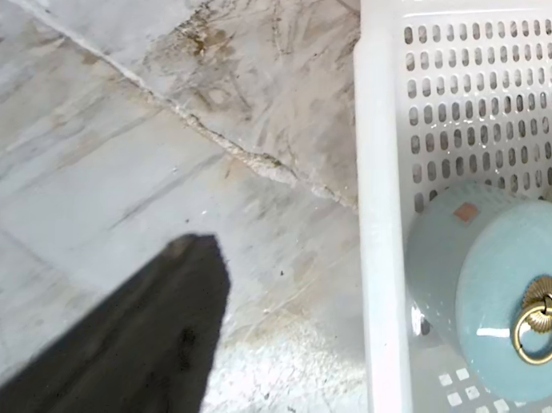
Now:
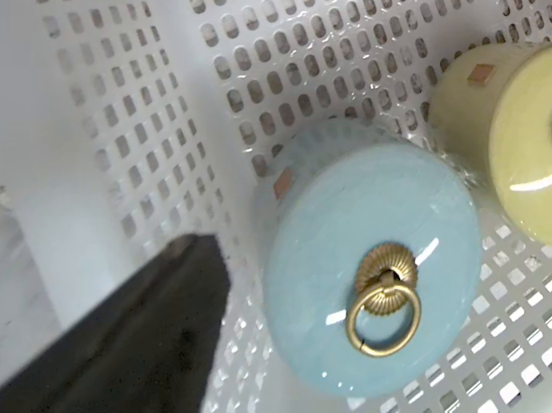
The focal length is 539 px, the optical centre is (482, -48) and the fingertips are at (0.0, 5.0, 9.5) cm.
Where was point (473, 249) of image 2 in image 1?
out of view
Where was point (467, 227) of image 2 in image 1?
out of view
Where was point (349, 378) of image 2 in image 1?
[509, 378]
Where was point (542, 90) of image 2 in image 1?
out of view
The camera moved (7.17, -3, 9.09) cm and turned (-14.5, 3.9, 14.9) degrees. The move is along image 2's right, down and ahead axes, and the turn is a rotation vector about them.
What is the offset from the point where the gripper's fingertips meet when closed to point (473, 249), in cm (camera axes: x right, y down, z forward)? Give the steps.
Match in image 1: out of view, so can't triangulate
Depth ≈ 20.6 cm
Right of the camera ≈ -0.4 cm
Down from the camera ≈ 10.6 cm
Offset = (right, down, depth) - fingertips = (-0.4, 10.6, 20.6) - (0.0, 5.0, 9.5) = (-0.4, 5.6, 11.1) cm
Is that point where the fingertips would close? no
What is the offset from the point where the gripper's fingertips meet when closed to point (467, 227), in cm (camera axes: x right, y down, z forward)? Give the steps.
Match in image 1: out of view, so can't triangulate
Depth ≈ 20.6 cm
Right of the camera ≈ -0.6 cm
Down from the camera ≈ 9.8 cm
Offset = (right, down, depth) - fingertips = (-0.6, 9.8, 20.6) - (0.0, 5.0, 9.5) = (-0.6, 4.8, 11.1) cm
Is that point where the fingertips would close? no
